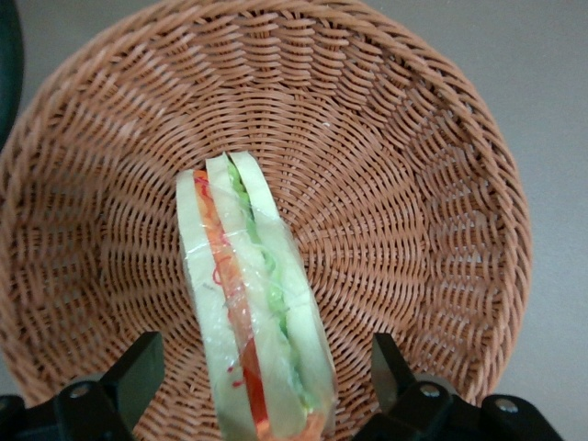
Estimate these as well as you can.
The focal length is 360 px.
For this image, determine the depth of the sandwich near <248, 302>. That's 14.7 centimeters.
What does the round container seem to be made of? It seems to be made of woven wicker or a similar material.
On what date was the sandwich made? The photo can't tell us when the sandwich was made.
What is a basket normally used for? It is normally used for holding or carrying things.
